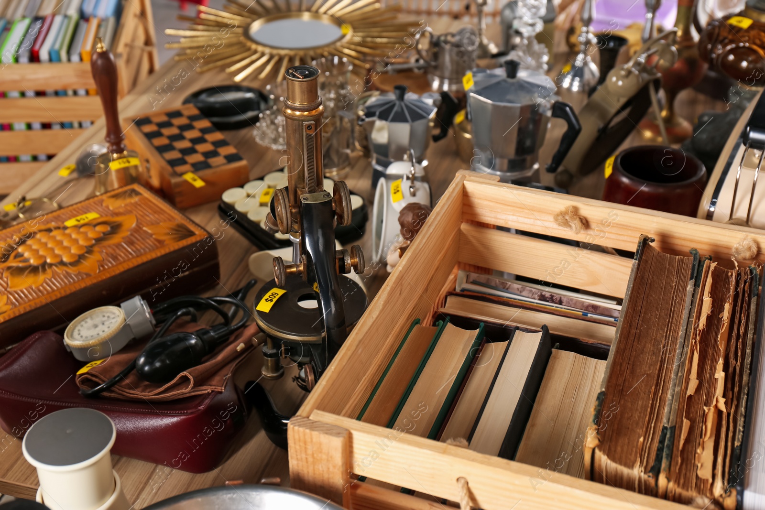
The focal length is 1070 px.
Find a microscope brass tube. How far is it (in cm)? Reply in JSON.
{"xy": [302, 135], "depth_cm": 96.1}
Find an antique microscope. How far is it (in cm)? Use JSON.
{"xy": [316, 261], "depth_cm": 95.6}
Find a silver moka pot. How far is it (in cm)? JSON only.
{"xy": [515, 122], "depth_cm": 129.9}
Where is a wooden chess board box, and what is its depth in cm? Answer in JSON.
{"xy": [184, 155], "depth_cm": 137.1}
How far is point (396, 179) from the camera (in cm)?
123.6
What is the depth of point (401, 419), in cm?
95.0
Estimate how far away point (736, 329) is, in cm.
92.9
